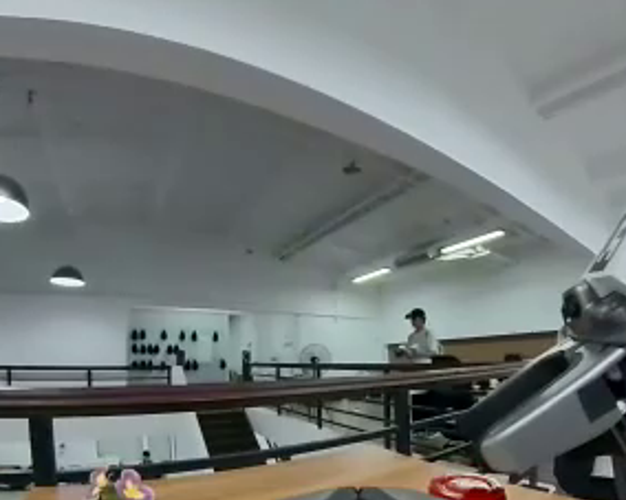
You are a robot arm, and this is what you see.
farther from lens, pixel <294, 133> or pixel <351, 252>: pixel <351, 252>
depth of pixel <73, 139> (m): 3.12
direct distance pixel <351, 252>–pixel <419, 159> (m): 4.04
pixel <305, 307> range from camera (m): 5.46
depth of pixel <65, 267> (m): 4.43
